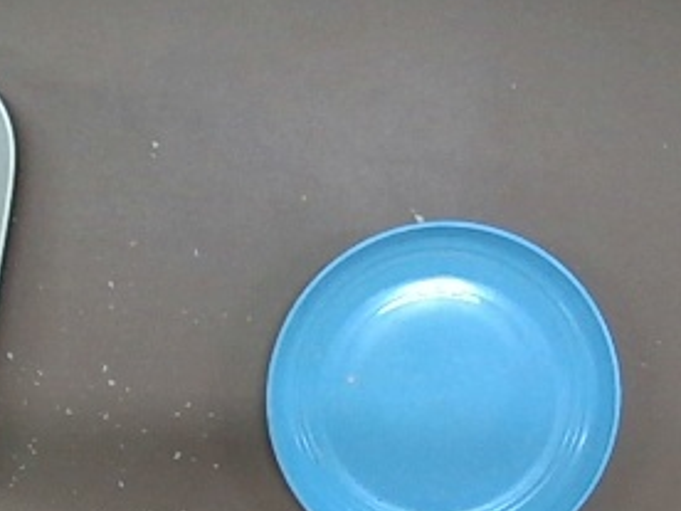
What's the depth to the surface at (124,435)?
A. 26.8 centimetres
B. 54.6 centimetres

B. 54.6 centimetres

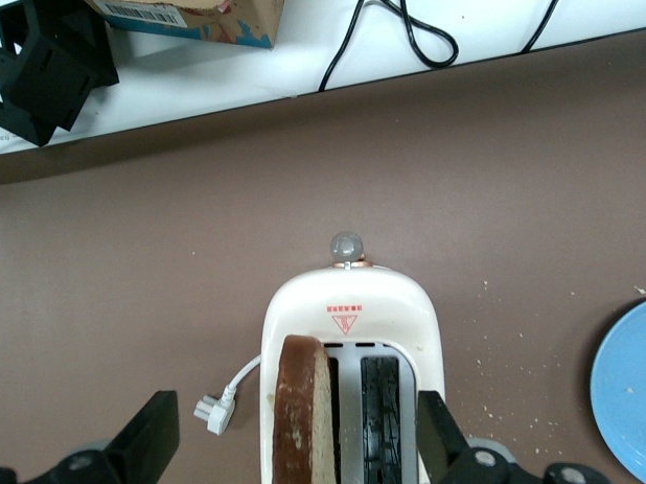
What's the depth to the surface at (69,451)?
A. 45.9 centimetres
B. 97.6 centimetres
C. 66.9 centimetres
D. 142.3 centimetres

A. 45.9 centimetres

